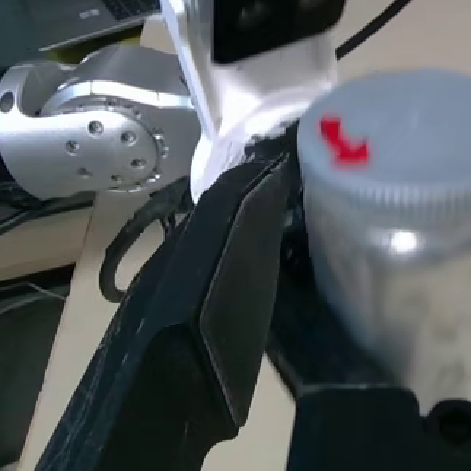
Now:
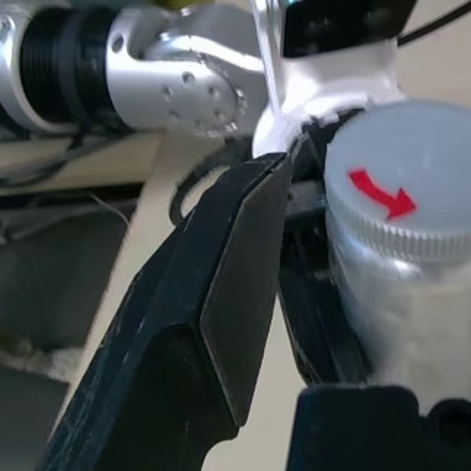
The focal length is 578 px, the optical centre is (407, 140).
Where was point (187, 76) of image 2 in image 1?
[94, 126]
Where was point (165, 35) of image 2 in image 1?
[63, 85]
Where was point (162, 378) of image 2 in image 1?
on the gripper
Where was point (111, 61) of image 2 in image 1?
[1, 124]
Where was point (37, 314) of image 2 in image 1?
out of view
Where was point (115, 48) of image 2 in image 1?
[4, 108]
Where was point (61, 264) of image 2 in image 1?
[3, 365]
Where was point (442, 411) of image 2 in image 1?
on the gripper
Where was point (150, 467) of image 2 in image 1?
on the gripper
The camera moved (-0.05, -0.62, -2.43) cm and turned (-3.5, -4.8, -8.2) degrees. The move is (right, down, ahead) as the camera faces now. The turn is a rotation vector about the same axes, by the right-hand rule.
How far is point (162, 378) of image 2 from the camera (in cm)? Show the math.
In image 1: it moves with the camera, so can't triangulate
Depth ≈ 7.2 cm
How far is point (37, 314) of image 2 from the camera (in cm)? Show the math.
In image 1: out of view, so can't triangulate
Depth ≈ 119.8 cm
